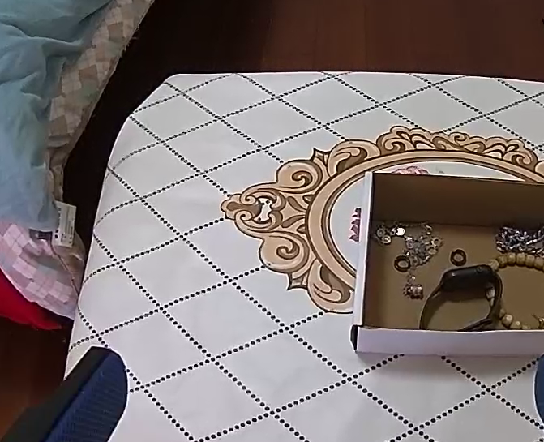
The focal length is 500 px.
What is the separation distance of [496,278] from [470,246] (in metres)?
0.050

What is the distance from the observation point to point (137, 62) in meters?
1.212

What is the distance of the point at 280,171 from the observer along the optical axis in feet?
1.490

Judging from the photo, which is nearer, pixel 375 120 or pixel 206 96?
pixel 375 120

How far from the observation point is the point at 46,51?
48.3 cm

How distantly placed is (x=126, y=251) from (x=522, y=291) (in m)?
0.339

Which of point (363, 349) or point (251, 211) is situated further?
point (251, 211)

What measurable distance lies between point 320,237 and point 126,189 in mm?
194

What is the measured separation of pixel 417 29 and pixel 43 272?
3.399ft

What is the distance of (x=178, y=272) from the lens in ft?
1.367

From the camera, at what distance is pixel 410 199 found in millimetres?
377

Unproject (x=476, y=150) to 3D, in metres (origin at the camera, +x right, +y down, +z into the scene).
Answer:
(0.191, -0.066, 0.437)

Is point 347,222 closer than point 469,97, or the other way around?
point 347,222

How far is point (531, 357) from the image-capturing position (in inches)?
13.30

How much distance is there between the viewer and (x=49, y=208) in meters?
0.489

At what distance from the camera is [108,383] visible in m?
0.100

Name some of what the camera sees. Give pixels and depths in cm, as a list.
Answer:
- black watch (463,298): 36.7 cm
- white cardboard box (382,341): 32.3 cm

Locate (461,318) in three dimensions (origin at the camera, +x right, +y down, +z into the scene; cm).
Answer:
(14.5, 7.6, 36.0)
